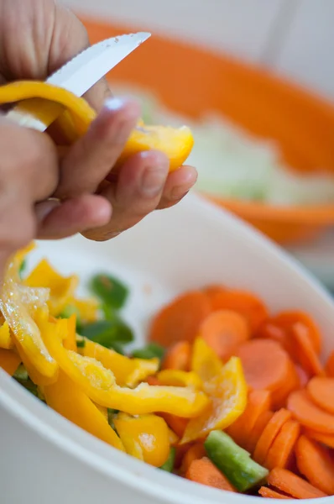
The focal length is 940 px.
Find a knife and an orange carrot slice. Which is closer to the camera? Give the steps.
Knife: pixel (77, 77), depth ≈ 41.2 cm
Orange carrot slice: pixel (240, 306), depth ≈ 61.5 cm
Compare the depths: 41.2 < 61.5
Closer to the camera: knife
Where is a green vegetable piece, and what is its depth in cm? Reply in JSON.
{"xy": [234, 461], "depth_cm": 46.9}
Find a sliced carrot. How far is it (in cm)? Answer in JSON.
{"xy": [180, 318], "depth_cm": 60.5}
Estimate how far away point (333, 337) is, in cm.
59.0
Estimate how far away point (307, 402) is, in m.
0.515
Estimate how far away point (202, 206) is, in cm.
65.3
